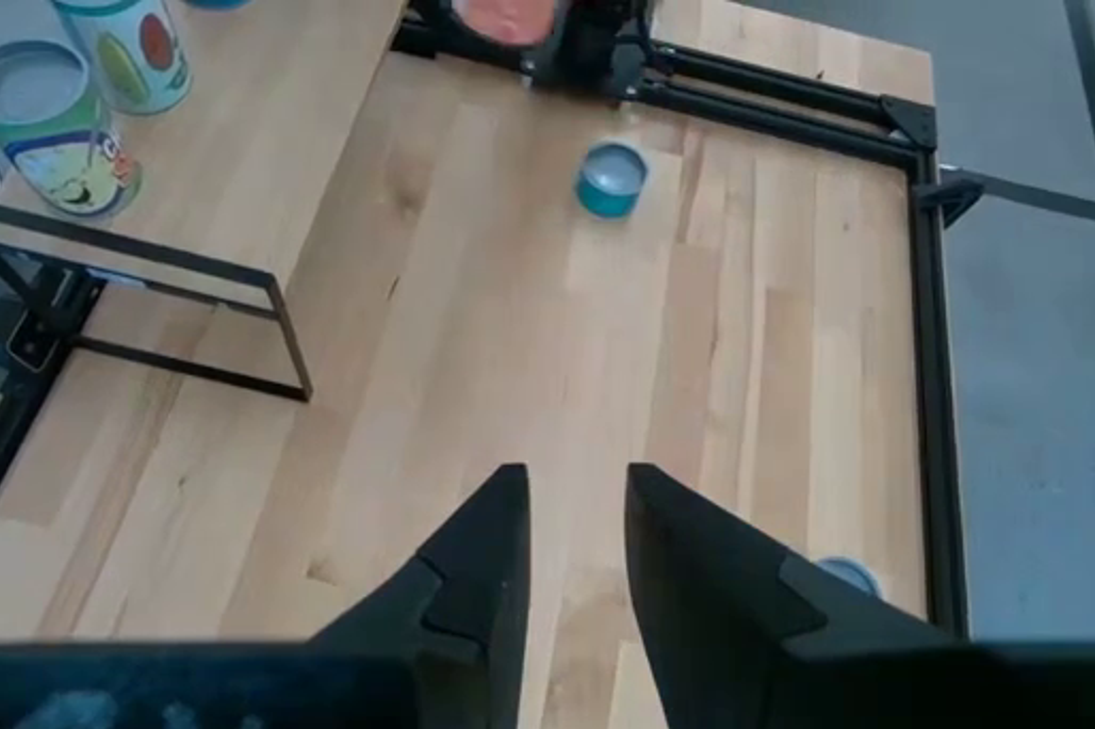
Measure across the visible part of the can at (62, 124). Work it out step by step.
Physical size ≈ 5.9 cm
Edge pixels: (11, 159), (101, 99)
Size in pixels = √((101 - 11)² + (159 - 99)²) = 108 px
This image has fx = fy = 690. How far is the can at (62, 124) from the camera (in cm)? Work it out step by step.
Depth = focal length · physical size / size in pixels = 690 · 5.9 / 108 = 37.7 cm
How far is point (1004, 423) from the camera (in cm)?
162.3
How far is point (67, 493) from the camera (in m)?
0.51
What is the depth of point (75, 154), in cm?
38.6
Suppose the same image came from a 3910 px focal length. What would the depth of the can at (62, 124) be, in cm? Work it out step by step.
Depth = focal length · physical size / size in pixels = 3910 · 5.9 / 108 = 213.6 cm
